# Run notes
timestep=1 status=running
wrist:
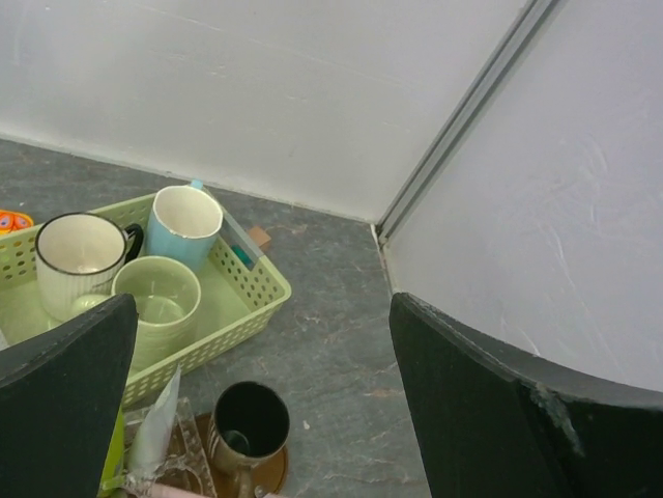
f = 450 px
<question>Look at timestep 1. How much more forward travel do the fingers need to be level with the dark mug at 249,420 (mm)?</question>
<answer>61 mm</answer>
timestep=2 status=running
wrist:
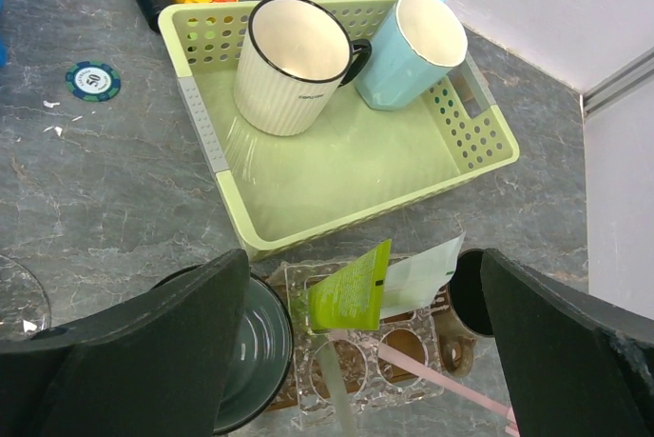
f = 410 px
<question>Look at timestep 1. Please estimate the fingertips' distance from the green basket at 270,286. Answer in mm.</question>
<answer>391 mm</answer>
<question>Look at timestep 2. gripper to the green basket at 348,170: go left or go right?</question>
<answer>left</answer>
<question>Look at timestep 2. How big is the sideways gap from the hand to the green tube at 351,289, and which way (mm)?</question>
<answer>8 mm to the left</answer>
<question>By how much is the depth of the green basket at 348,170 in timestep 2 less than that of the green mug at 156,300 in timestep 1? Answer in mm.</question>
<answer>98 mm</answer>
